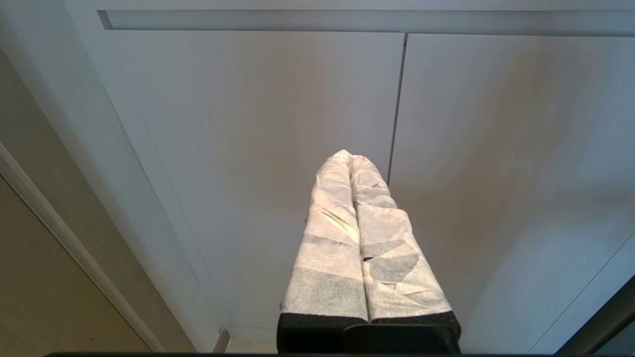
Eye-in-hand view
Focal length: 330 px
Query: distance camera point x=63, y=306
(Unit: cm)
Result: 48.3 cm
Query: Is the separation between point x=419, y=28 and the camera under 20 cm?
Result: no
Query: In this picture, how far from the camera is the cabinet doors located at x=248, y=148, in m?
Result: 0.567 m
